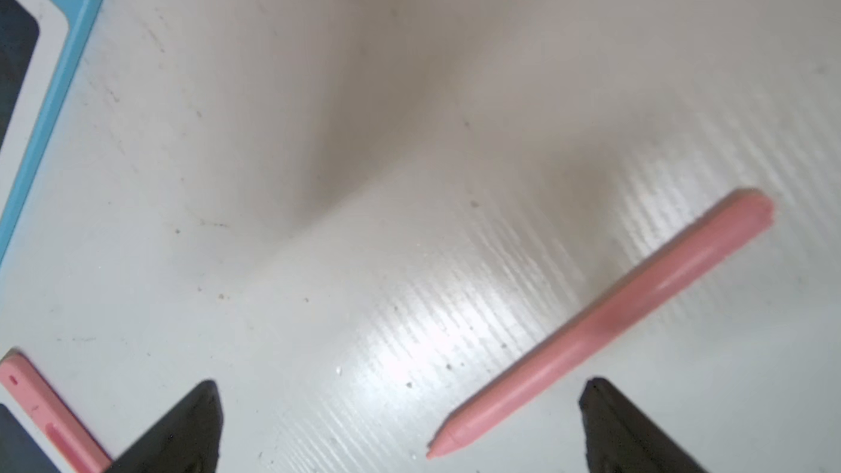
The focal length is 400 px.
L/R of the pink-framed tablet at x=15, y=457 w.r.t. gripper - Left.
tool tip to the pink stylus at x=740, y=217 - 9.2 centimeters.
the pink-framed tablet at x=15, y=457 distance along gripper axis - 5.0 centimeters.
